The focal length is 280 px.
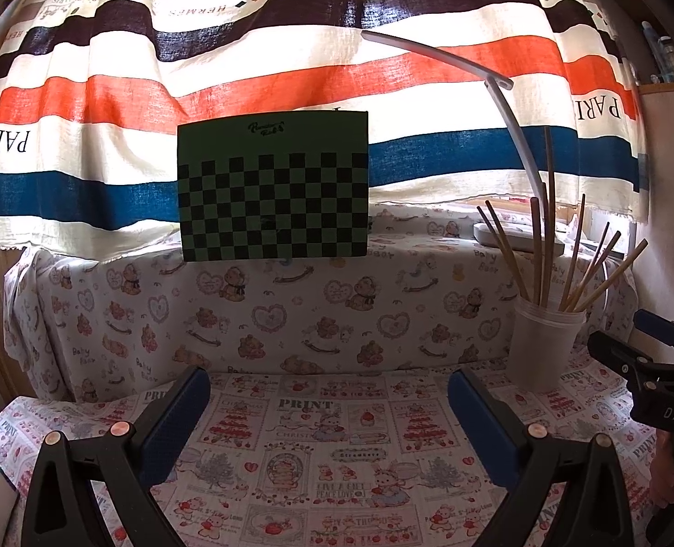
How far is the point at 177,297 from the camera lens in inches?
10.51

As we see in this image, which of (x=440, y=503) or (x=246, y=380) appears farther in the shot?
(x=246, y=380)

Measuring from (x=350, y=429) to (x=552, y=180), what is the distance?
279 mm

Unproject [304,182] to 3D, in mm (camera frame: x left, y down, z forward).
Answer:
(27, -77, 230)

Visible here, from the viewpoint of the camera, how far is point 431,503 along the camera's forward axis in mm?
141

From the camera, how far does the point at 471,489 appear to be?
146 mm

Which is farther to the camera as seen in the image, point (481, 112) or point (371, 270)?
point (481, 112)

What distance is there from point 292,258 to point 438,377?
0.214 metres

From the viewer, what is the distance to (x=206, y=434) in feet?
0.664

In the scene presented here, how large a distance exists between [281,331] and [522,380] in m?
0.283

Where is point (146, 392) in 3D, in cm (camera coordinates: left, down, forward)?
(23.0, 14.2, 26.4)

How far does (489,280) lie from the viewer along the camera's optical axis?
0.967 feet

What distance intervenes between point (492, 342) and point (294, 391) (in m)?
0.252

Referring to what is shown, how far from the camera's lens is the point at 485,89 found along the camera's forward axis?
0.311 metres

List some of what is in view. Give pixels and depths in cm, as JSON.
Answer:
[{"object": "printed tablecloth", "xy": [318, 477], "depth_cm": 17.1}]

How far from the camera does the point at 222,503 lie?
13.6 centimetres

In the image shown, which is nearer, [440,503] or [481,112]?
[440,503]

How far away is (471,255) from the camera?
0.286 meters
